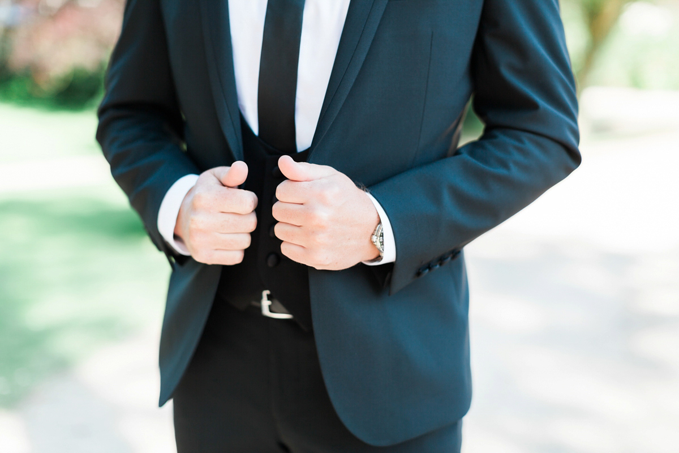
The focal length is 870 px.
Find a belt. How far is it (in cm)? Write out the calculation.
Position in the image: (271, 306)
Opposite edges: (252, 300), (291, 319)
Span in the image = sqrt((291 - 252)^2 + (319 - 300)^2) = 43 px
Physical span ≈ 4.7 cm
Distance = focal length * physical span / span in the image = 870 * 4.7 / 43 = 95.1 cm
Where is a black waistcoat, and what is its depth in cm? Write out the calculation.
Position in the image: (266, 242)
Opposite edges: (241, 118), (305, 327)
Span in the image = sqrt((305 - 241)^2 + (327 - 118)^2) = 219 px
Physical span ≈ 23.9 cm
Distance = focal length * physical span / span in the image = 870 * 23.9 / 219 = 94.9 cm
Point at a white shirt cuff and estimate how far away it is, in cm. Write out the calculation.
Position in the image: (172, 211)
Opposite edges: (170, 246), (183, 176)
Span in the image = sqrt((183 - 170)^2 + (246 - 176)^2) = 71 px
Physical span ≈ 8.1 cm
Distance = focal length * physical span / span in the image = 870 * 8.1 / 71 = 99.3 cm
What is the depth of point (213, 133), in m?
0.986
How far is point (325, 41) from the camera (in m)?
0.928
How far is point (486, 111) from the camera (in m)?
0.969
